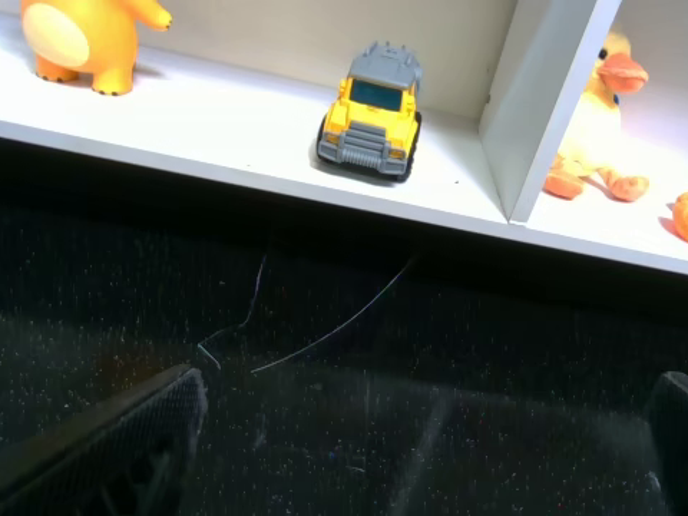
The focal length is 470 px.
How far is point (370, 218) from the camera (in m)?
0.439
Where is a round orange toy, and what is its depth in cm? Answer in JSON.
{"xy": [82, 35], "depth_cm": 29.3}
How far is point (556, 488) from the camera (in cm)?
25.9
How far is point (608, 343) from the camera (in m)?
0.373
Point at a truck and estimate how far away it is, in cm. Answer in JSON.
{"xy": [371, 122], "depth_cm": 27.9}
